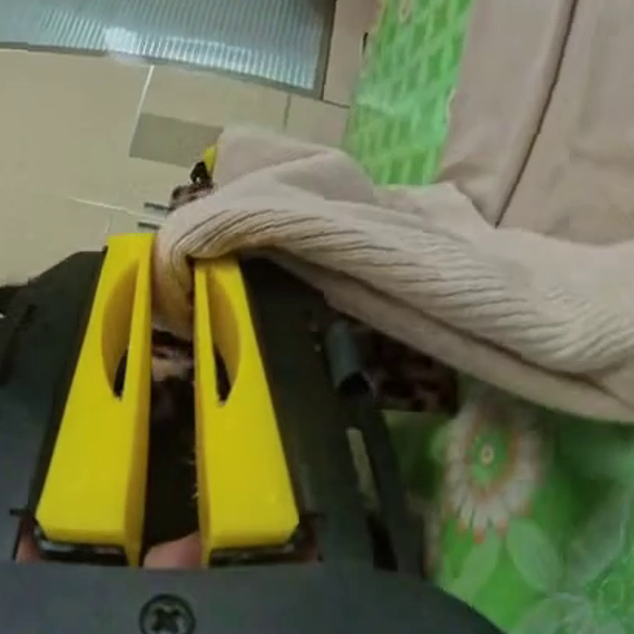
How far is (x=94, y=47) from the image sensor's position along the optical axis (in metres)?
1.166

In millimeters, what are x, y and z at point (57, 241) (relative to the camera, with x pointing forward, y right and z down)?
(1150, -786, -236)

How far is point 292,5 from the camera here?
1341mm

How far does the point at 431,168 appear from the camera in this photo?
0.604 m

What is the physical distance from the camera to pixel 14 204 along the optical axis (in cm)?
110.1

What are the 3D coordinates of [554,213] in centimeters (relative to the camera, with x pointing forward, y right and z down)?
(34.8, 20.7, -8.2)

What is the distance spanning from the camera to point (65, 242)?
1.158m

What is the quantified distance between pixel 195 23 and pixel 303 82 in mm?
434

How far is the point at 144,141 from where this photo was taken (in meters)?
1.228

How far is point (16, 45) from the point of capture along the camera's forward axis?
3.537ft

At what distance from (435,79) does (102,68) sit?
1.144 metres

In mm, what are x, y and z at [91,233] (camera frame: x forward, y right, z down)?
(1185, -680, -260)

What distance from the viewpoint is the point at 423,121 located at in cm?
65.3

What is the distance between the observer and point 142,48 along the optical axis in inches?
47.81
